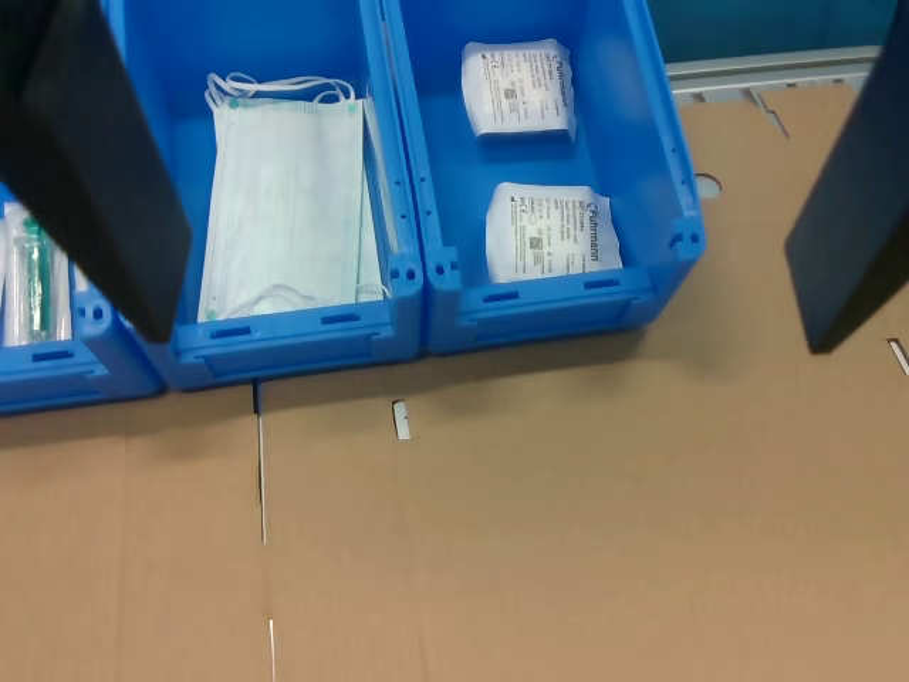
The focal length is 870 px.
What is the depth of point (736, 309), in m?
0.575
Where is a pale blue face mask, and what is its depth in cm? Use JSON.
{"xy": [284, 198], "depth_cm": 56.5}
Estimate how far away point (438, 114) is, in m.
0.619
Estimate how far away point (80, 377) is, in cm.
47.0
